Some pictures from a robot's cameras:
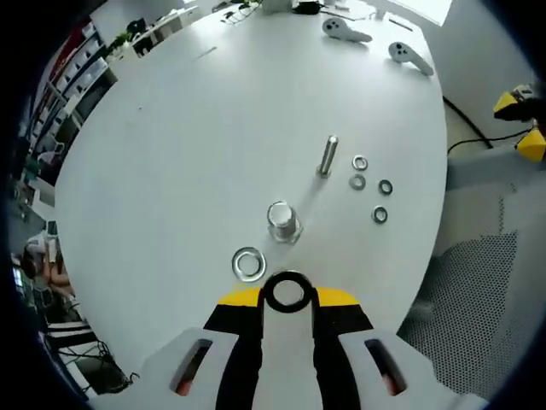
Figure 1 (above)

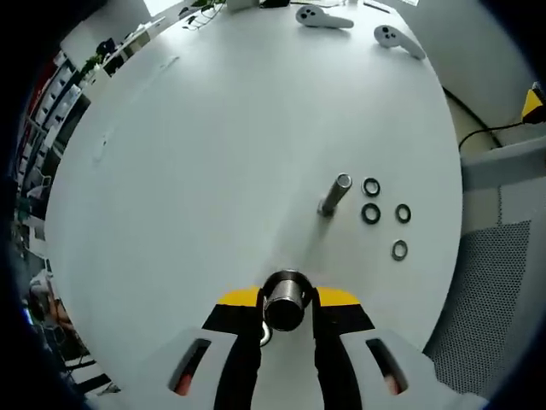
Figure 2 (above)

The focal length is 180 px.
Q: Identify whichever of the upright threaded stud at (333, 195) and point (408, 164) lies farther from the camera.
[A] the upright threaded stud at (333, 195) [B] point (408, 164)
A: B
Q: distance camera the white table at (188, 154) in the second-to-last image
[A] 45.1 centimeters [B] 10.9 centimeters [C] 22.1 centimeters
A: C
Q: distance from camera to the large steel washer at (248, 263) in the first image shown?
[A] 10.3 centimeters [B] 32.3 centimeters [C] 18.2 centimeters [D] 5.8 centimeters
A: C
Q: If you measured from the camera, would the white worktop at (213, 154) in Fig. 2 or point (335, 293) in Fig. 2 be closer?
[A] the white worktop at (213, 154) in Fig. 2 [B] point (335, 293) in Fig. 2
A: B
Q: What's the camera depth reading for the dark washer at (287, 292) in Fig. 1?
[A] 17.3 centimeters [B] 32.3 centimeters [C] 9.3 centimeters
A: A
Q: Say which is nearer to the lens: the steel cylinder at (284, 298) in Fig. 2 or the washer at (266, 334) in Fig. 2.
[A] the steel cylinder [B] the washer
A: A
